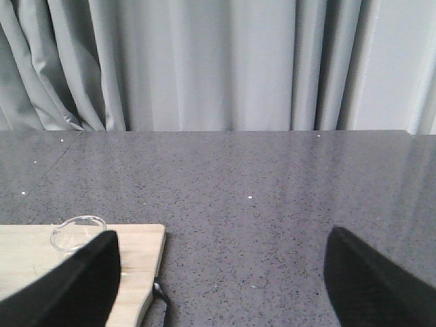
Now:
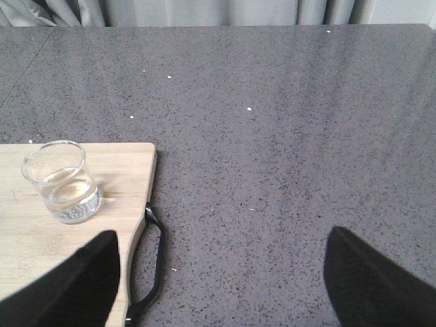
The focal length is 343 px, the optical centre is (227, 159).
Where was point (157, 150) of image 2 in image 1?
[166, 232]
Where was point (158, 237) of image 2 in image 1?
[164, 311]
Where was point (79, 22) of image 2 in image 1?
[104, 127]
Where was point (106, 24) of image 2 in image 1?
[127, 129]
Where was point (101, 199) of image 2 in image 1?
hidden
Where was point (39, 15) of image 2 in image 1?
[70, 121]
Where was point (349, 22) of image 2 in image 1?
[337, 128]
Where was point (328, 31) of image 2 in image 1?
[319, 136]
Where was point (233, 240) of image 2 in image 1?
[235, 315]
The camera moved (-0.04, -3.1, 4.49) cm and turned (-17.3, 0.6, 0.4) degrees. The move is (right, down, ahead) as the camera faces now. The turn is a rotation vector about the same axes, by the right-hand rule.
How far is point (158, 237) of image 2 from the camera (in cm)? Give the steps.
In image 1: (164, 311)
Lens distortion: small
With the camera's turn undone = (164, 311) rotated by (17.3, -0.6, -0.4) degrees = (166, 199)
Shift in y = 199 - 237 = -38 px
Pixels from centre = 199 - 159 = 40 px
Depth = (focal length × move down - pixels from centre × move ahead) / shift = (343 × (-3.1) - 40 × 4.49) / (-38) = (-1063.3 - 179.6) / (-38) = -1242.9 / (-38) = 32.7 cm
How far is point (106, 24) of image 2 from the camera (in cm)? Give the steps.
In image 1: (127, 129)
Lens distortion: small
With the camera's turn undone = (127, 129) rotated by (17.3, -0.6, -0.4) degrees = (115, 19)
Shift in x = 115 - 106 = 9 px, too small to triangulate
Estimated depth ≈ 63.0 cm
